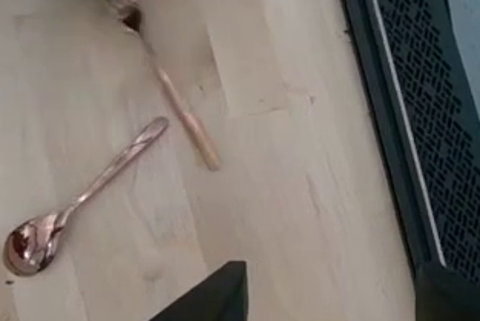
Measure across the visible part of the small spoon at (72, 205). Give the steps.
Physical size ≈ 15.9 cm
Edges: (9, 269), (161, 117)
Size in the image = √((161 - 9)² + (269 - 117)²) = 215 px
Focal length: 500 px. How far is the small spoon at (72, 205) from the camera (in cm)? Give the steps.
Distance = focal length × physical size / size in the image = 500 × 15.9 / 215 = 37.0 cm
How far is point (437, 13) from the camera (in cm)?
72.7
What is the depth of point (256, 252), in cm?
39.2
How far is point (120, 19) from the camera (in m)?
0.39
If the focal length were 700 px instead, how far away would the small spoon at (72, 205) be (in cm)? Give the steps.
Distance = focal length × physical size / size in the image = 700 × 15.9 / 215 = 51.8 cm
